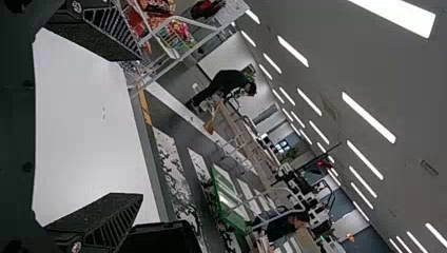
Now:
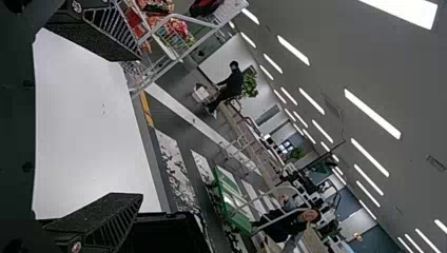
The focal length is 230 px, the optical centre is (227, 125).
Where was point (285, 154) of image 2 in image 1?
[281, 153]
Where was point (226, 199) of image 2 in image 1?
[221, 198]
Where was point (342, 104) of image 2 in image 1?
[339, 107]
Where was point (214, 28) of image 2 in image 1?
[215, 31]
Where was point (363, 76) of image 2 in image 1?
[361, 80]
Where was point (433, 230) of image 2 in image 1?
[424, 234]
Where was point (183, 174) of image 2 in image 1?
[180, 172]
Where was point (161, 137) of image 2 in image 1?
[159, 135]
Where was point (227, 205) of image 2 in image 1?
[222, 204]
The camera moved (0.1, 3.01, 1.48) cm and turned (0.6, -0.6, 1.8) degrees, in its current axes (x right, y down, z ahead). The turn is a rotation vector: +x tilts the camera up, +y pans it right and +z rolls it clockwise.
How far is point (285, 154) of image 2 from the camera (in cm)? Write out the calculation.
In image 1: (281, 153)
Lens distortion: small
Corrected for the turn = (281, 153) rotated by (-0.6, 0.6, -1.8) degrees = (285, 154)
Parallax in x = 285 - 285 = 0 px, too small to triangulate
Estimated depth: about 906.3 cm
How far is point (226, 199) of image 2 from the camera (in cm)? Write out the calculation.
In image 1: (221, 198)
Lens distortion: small
Corrected for the turn = (221, 198) rotated by (-0.6, 0.6, -1.8) degrees = (226, 201)
Parallax in y = 201 - 199 = 2 px, too small to triangulate
Estimated depth: about 264.1 cm
